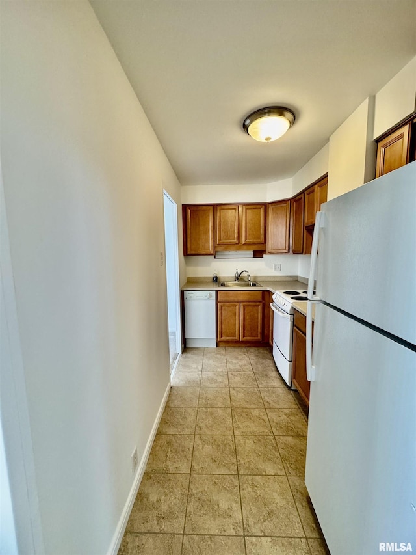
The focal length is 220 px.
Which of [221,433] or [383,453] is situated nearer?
[383,453]

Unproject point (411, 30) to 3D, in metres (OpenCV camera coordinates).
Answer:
(0.98, -1.19, 1.08)

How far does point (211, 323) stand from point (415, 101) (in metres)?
2.88

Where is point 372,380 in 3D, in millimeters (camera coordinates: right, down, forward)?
(552, 345, 748)

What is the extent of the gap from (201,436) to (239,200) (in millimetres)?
3054

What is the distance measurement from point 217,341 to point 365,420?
2660 mm

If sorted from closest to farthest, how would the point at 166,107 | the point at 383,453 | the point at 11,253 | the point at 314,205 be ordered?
the point at 11,253
the point at 383,453
the point at 166,107
the point at 314,205

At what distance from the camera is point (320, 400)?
1120 millimetres

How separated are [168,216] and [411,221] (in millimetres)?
3199

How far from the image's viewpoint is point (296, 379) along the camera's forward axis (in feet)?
7.18

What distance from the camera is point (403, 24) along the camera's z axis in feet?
3.41

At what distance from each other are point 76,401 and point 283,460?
1.49m

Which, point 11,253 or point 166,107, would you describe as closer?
point 11,253

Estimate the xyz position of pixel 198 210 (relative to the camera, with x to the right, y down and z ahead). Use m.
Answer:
(-0.15, -1.05, 3.47)

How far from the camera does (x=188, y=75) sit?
129cm

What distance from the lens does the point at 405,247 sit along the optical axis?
621mm

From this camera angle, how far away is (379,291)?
28.0 inches

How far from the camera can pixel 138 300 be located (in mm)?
1425

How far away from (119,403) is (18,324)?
0.78 m

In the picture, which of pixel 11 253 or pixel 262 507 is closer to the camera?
pixel 11 253

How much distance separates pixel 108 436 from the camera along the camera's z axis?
1001mm

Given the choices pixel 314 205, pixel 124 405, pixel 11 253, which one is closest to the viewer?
pixel 11 253

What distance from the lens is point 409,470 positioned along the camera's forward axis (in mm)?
603
